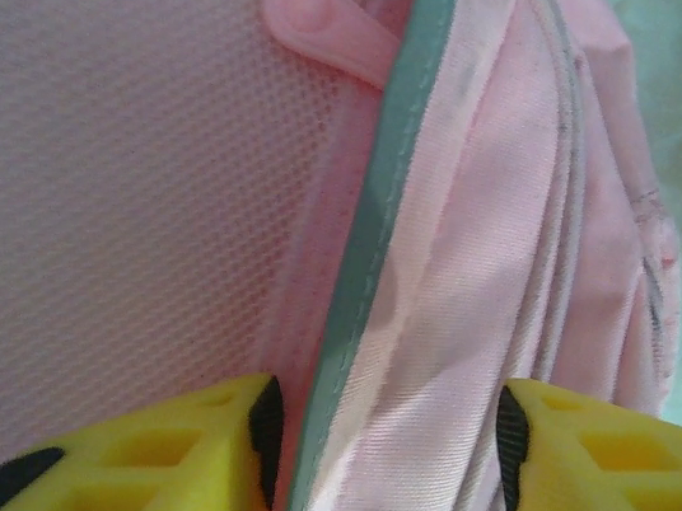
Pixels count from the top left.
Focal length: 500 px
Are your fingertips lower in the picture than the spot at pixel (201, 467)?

no

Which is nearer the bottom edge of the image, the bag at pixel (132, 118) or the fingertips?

the fingertips

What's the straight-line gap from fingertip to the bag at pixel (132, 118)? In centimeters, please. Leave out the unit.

6.6

